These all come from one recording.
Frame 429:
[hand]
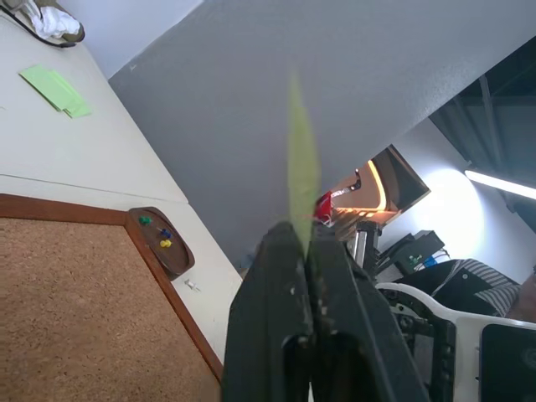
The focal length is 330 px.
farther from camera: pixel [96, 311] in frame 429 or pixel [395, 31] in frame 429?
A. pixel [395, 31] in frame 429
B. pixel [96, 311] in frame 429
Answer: A. pixel [395, 31] in frame 429
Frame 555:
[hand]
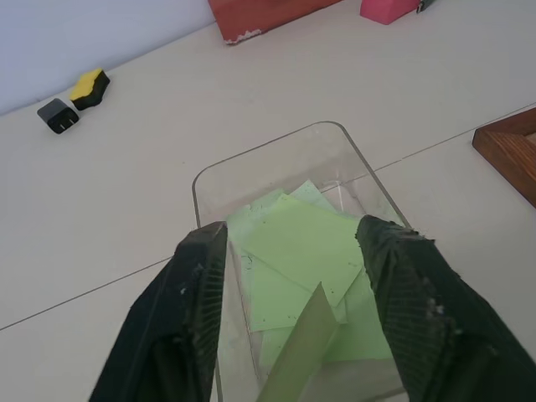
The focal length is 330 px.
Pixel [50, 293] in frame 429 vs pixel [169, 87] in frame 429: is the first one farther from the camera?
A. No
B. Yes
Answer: A. No
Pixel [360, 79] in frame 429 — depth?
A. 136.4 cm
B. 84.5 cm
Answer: B. 84.5 cm
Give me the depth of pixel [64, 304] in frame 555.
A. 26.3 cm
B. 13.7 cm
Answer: A. 26.3 cm
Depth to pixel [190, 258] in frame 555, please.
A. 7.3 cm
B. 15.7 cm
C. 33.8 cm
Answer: A. 7.3 cm
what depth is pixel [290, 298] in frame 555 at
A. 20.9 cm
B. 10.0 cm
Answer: A. 20.9 cm
